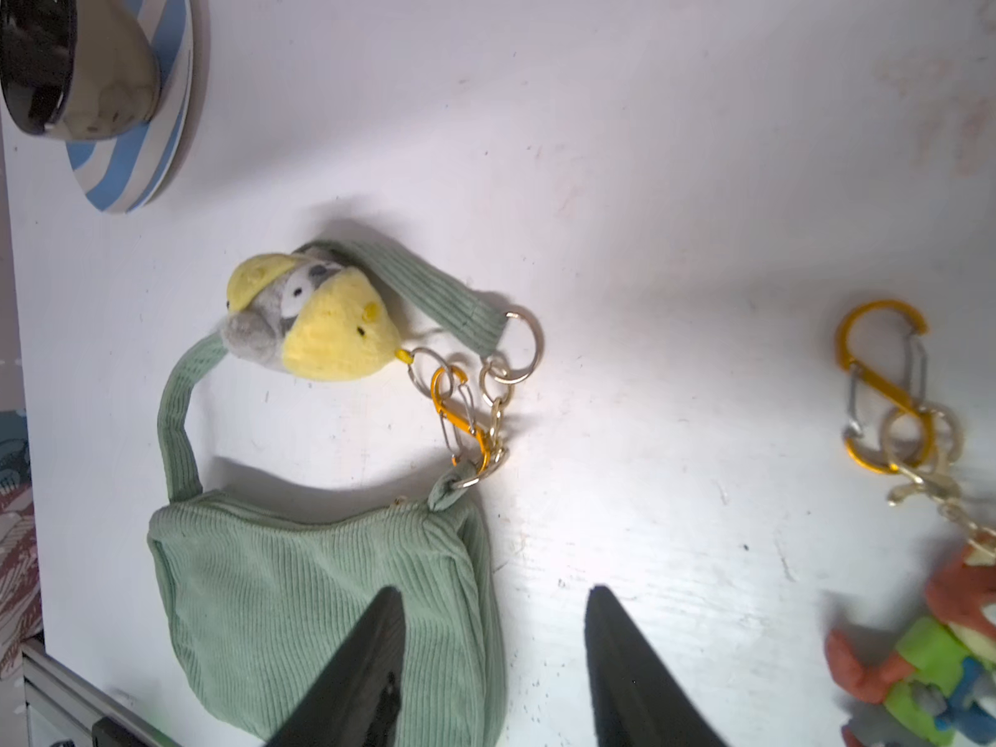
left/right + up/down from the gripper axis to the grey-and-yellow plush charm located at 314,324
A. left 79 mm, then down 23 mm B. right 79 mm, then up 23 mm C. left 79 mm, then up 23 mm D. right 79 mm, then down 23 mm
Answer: C.
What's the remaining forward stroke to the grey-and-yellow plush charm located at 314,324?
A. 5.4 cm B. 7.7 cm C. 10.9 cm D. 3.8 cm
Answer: C.
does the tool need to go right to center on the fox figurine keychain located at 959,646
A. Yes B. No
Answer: A.
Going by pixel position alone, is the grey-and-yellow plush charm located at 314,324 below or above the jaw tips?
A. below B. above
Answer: B.
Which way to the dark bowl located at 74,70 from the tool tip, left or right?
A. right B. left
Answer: B.
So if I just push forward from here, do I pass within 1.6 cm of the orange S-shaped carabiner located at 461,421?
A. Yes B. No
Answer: B.
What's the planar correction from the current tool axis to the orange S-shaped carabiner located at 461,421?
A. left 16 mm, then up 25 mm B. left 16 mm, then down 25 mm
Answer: B.
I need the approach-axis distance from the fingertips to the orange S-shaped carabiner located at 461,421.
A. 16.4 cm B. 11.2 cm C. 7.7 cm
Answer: B.
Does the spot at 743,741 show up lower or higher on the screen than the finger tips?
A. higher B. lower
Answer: B.
